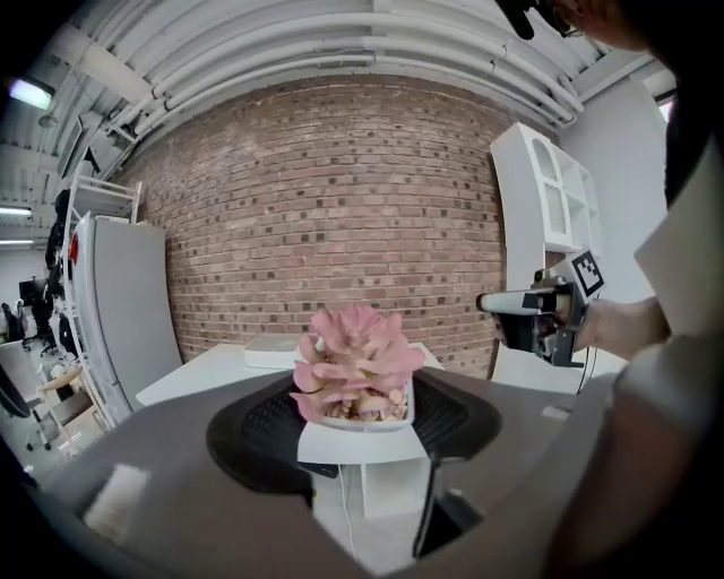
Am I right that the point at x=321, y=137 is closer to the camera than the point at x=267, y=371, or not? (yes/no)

no

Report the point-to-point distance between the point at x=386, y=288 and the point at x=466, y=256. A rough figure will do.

Straight line: 504 mm.

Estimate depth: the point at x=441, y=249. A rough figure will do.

Approximately 858 mm.

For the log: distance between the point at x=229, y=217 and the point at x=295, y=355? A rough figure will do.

My estimate is 848 mm.

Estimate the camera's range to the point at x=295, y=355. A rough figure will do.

Looks like 663 mm.

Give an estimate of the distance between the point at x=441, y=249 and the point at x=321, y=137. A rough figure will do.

Close to 926 mm.

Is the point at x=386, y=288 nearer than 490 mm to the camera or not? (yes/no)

no

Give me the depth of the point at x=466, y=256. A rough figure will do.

The camera is 868 mm from the point at x=466, y=256.

